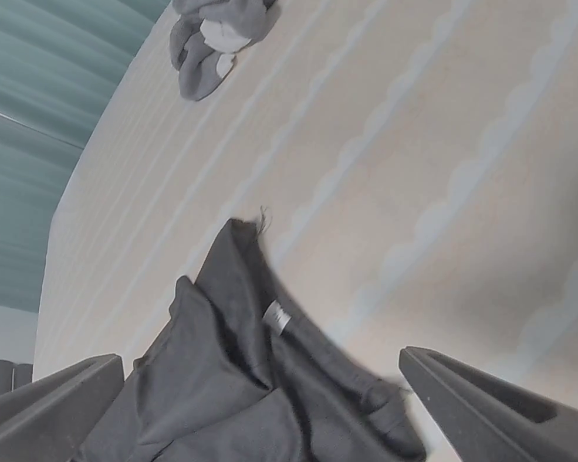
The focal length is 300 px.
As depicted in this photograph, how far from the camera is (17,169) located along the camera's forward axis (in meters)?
1.27

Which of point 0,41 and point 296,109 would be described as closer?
point 296,109

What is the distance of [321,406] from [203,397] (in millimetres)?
98

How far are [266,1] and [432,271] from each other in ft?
1.23

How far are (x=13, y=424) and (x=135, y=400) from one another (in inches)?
10.63

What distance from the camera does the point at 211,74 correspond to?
367mm

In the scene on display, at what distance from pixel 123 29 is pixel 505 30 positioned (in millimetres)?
1568

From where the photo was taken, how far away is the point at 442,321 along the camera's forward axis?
5.52 inches

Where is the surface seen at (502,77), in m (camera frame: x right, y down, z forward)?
(0.125, -0.084, 0.143)

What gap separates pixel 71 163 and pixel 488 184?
1880mm

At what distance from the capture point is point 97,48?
1116mm

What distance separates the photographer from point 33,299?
1937mm

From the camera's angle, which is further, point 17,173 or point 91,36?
point 17,173

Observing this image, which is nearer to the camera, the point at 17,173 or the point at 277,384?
the point at 277,384

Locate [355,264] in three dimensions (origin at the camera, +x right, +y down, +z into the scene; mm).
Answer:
(40, 20, 182)

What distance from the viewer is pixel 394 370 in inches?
5.86

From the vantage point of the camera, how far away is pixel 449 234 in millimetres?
149

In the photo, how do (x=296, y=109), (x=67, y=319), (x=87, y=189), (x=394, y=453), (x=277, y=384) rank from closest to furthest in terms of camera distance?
(x=394, y=453), (x=277, y=384), (x=296, y=109), (x=67, y=319), (x=87, y=189)

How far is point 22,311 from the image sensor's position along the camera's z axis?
1.92 meters

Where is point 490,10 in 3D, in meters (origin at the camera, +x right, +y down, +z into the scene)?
(0.137, -0.139, 0.151)

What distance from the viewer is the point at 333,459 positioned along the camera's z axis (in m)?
0.14

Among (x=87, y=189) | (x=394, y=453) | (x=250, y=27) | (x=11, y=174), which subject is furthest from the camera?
(x=11, y=174)

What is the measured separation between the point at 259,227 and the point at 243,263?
0.04 m
